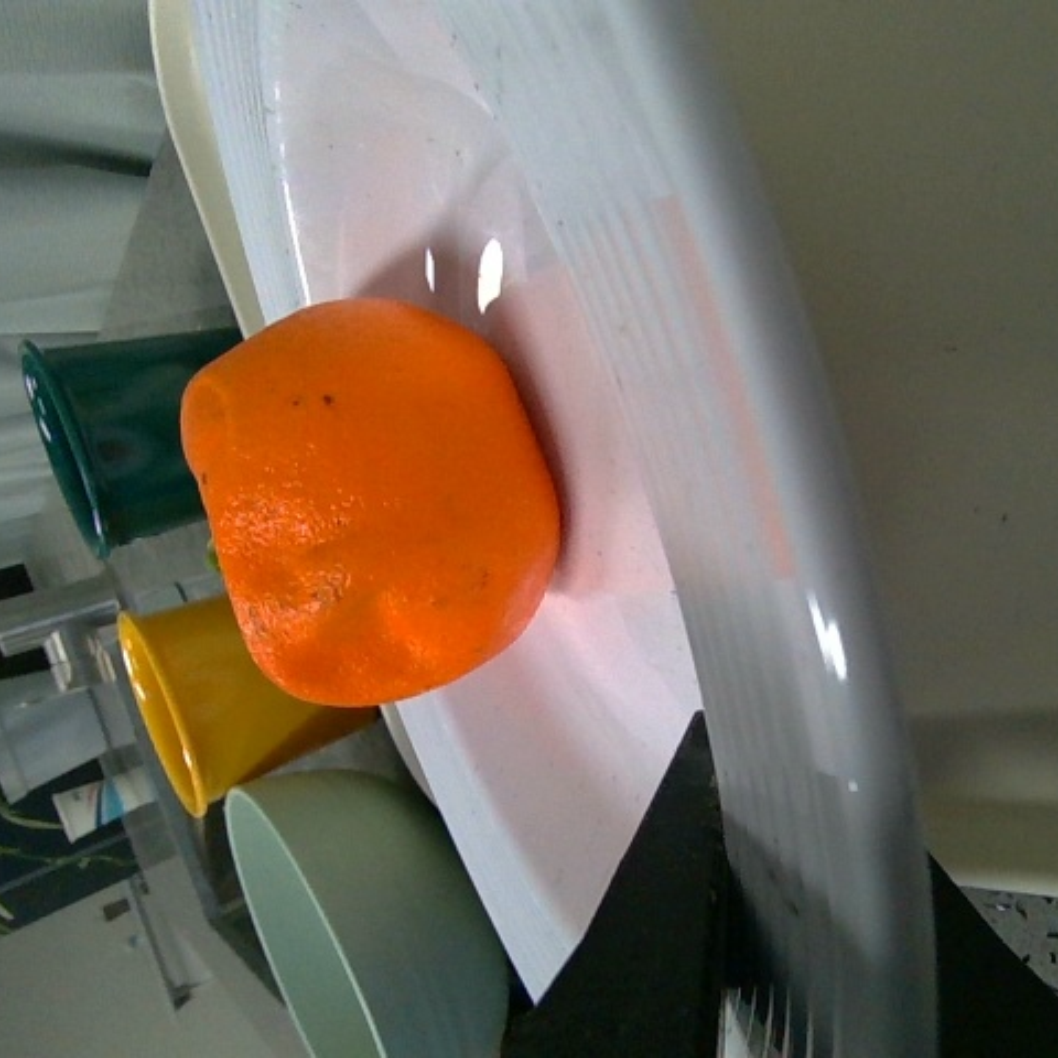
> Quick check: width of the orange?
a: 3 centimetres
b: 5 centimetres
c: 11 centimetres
b
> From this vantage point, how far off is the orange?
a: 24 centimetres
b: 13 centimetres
b
